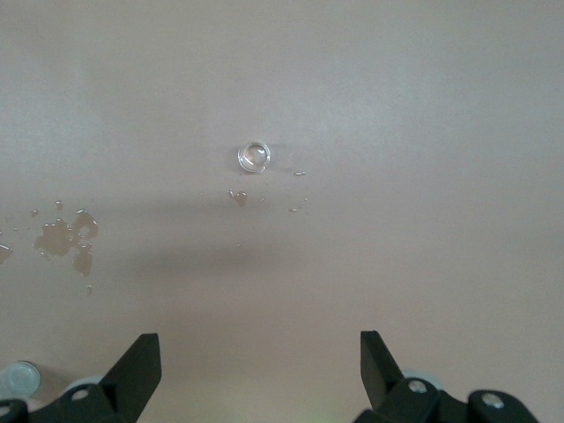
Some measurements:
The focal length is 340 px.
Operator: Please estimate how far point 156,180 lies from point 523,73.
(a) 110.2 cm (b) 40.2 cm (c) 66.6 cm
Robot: c
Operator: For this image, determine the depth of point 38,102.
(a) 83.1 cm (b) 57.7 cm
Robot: b
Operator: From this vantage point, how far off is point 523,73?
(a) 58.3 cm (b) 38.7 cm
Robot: a
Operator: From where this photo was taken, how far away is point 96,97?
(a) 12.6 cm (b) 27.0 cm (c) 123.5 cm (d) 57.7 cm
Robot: d
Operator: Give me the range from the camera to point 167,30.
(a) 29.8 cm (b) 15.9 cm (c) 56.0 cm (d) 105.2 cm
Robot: c
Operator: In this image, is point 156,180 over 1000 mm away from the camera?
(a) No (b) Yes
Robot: a
